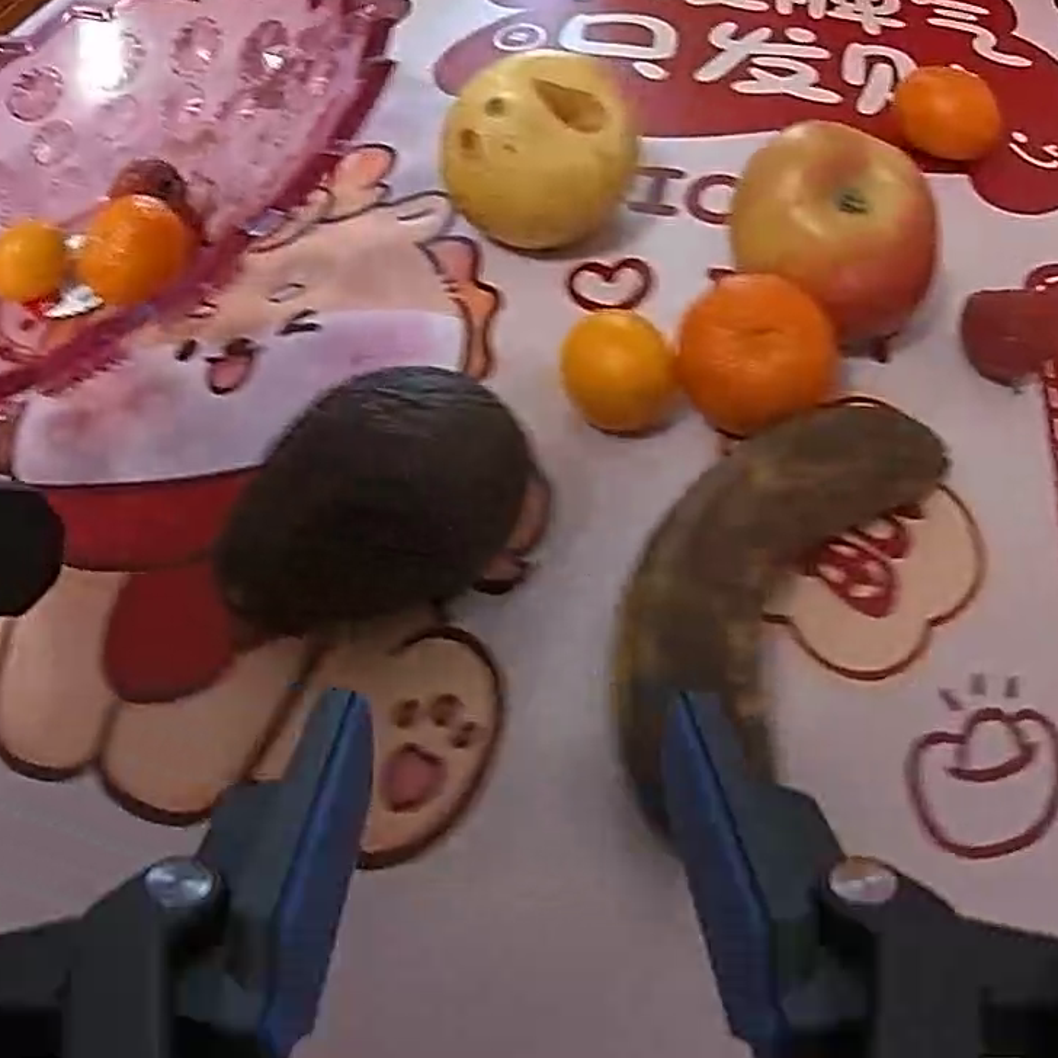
**If a finger tracing straight across the picture must touch the avocado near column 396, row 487 before the apple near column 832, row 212, does it start from the right or left?
[A] right [B] left**
B

**To blur out the apple for privacy, which half of the image can stay sharp, right or left?
[A] left [B] right**
A

**Does a band rising from the image's bottom edge touch the apple before it touches the avocado?
[A] yes [B] no**
B

